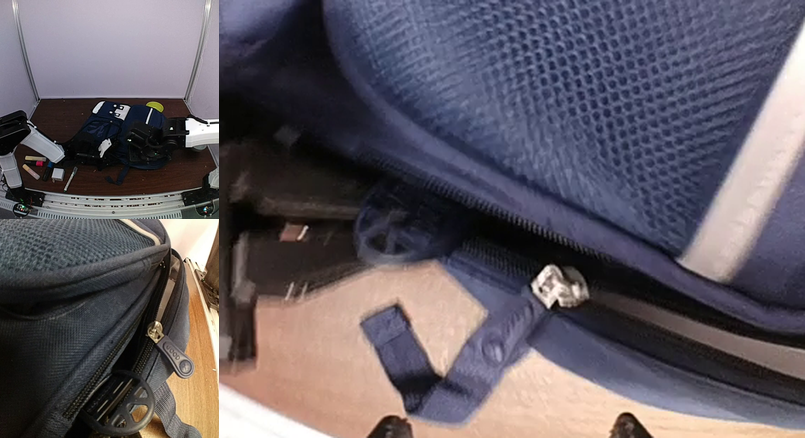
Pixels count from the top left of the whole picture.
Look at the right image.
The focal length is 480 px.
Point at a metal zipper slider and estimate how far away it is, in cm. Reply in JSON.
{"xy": [558, 287], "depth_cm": 13.5}
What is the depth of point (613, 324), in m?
0.132
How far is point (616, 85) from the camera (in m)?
0.088
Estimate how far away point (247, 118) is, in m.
0.164
